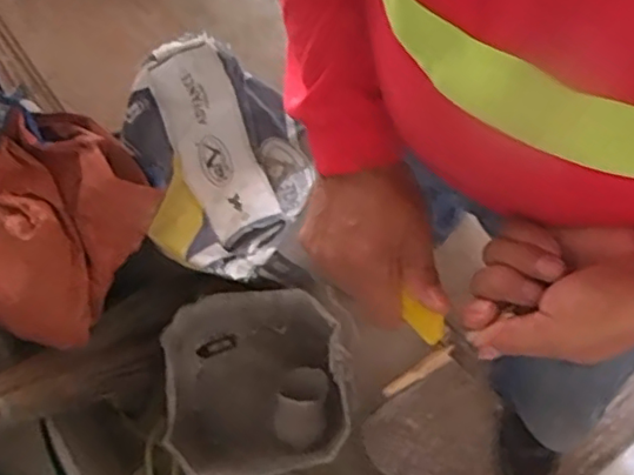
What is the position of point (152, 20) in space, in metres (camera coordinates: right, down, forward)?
(-0.389, -0.516, 1.500)

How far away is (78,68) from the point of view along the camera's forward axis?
1.323m

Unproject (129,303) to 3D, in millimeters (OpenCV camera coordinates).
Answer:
(-355, 114, 1303)

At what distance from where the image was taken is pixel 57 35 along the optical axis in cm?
130.9

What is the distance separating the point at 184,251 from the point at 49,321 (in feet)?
0.770

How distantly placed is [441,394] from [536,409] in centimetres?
57.1

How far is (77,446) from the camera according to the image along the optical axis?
1247mm

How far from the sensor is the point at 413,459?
1.290 m

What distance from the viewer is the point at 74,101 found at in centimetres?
130.9

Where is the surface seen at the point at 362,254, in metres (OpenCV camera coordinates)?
(0.030, 0.007, 0.440)

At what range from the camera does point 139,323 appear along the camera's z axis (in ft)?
4.278

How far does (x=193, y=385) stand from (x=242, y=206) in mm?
514

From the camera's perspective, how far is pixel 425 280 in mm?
429

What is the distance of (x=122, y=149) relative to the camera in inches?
40.78

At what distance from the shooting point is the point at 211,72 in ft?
3.387

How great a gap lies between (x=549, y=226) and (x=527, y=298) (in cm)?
4.6

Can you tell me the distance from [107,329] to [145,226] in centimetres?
31.6
